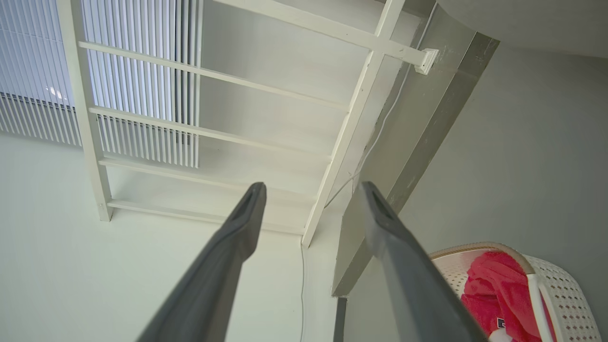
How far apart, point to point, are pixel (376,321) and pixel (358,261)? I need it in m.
about 0.212 m
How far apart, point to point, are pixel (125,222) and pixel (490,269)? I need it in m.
about 1.212 m
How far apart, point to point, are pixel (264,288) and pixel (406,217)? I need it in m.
about 0.672 m
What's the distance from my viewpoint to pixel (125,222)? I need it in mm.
about 970 mm
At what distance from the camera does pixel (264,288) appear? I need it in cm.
about 101.4 cm
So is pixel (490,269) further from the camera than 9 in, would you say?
yes
